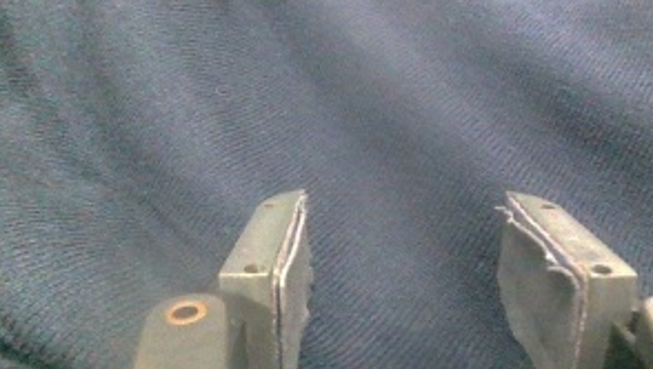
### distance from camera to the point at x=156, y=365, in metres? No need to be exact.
I'd say 0.06 m.

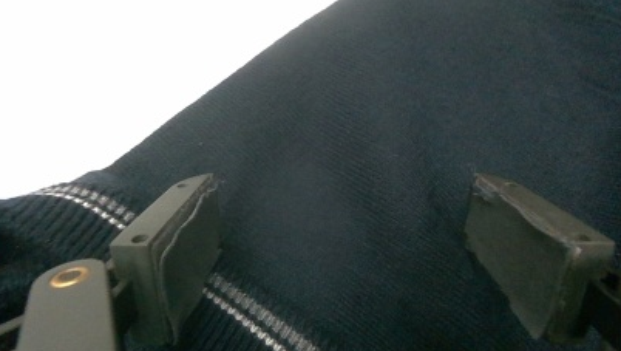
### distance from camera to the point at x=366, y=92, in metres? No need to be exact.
I'd say 0.16 m.

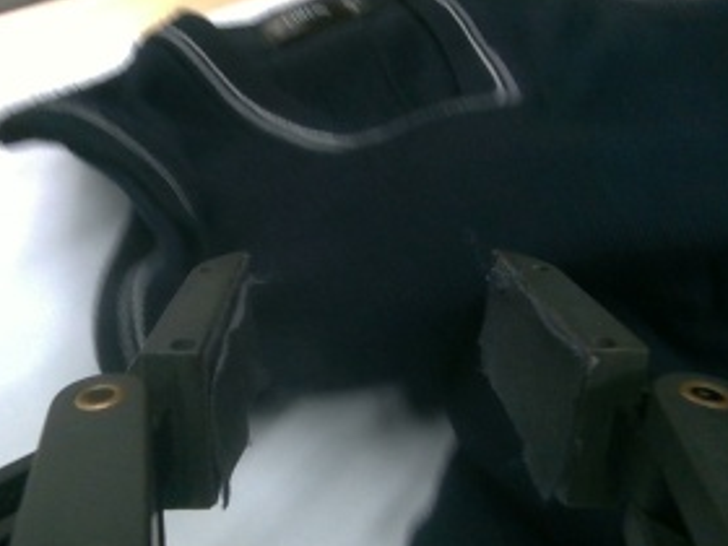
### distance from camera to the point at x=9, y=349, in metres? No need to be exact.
I'd say 0.17 m.

